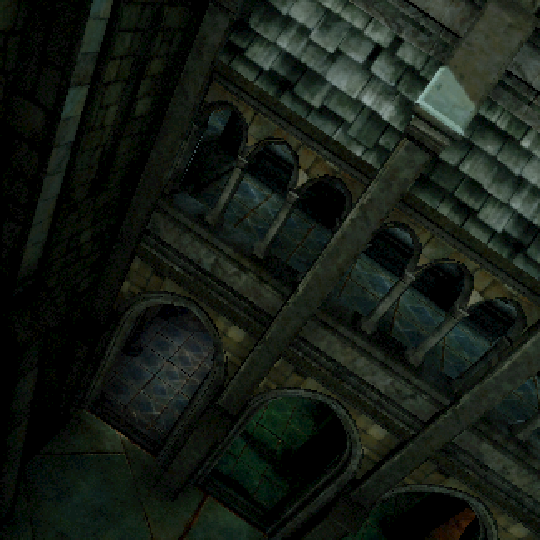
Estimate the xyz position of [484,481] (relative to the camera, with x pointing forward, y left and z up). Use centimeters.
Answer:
(911, -376, -374)

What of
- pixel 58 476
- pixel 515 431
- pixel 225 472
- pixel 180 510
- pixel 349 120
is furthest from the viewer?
pixel 225 472

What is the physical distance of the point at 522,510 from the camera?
907 cm

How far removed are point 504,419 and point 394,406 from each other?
187 cm

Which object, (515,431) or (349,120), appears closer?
(349,120)

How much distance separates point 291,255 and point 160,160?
4.33 meters

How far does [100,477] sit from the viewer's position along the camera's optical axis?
429 inches

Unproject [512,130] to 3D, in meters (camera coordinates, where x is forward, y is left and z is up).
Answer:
(8.15, -3.34, 1.84)

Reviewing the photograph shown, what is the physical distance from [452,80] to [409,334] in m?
6.04

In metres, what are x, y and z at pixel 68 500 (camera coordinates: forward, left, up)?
(10.11, 4.18, -4.78)

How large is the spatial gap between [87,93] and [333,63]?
392 cm

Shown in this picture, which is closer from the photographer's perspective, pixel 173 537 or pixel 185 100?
pixel 185 100

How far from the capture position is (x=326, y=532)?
1022cm

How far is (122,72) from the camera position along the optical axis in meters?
6.88

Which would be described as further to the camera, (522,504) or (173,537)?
(173,537)

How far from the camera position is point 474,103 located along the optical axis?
749cm

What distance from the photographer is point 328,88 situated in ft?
26.5

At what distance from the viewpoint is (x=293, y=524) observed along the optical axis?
11.3 meters

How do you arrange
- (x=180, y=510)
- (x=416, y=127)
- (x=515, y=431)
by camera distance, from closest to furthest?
(x=416, y=127) → (x=515, y=431) → (x=180, y=510)

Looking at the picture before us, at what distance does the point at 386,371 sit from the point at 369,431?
1428mm

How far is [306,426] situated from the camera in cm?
1592

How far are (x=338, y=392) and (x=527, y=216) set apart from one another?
3.99 metres

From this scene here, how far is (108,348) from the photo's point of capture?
11.0m
